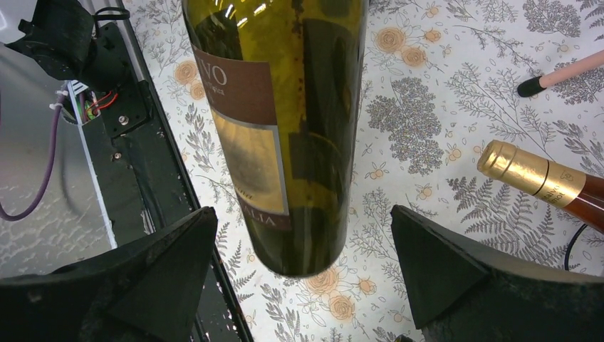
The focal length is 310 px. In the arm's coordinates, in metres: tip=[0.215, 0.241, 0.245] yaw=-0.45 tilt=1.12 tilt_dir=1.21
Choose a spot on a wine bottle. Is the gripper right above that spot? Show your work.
Wine bottle: at (558, 184)
Going straight down, the gripper lands at: (306, 214)
Error right in the picture ≈ 0.165 m
Error up in the picture ≈ 0.025 m
Picture right, in the arm's axes = (cos(yaw), sin(yaw)) = (cos(-0.45), sin(-0.45)) = (0.900, -0.435)
Picture up, in the arm's axes = (-sin(yaw), cos(yaw)) = (0.435, 0.900)
Move = error right · picture right + error up · picture up = 0.165 · (0.900, -0.435) + 0.025 · (0.435, 0.900) = (0.159, -0.049) m
Goal = tip + move = (0.215, 0.241) + (0.159, -0.049) = (0.374, 0.192) m
Length of the move = √(0.159² + (-0.049)²) = 0.166 m
Lined up (within 0.02 m)? 0.166 ≥ 0.02, so no
